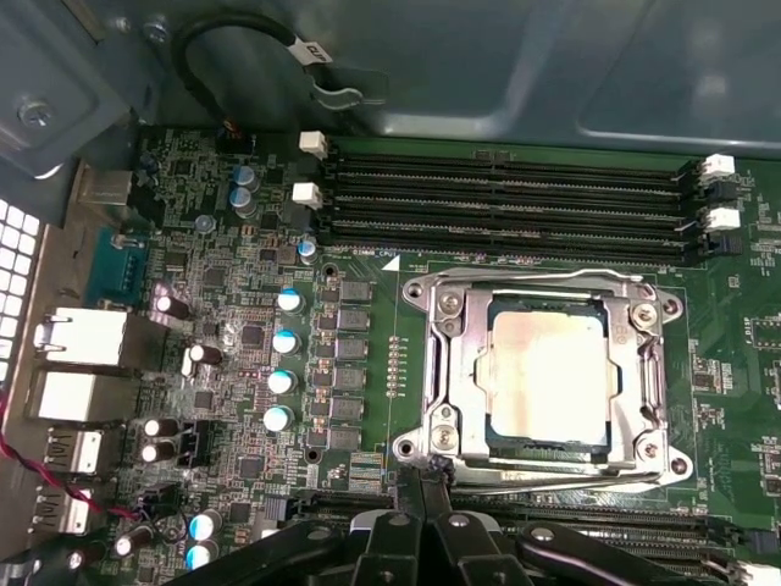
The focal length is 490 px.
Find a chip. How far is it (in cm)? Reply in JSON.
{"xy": [343, 438], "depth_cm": 16.5}
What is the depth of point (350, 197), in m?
0.19
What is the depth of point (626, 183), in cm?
18.5
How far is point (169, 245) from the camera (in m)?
0.19
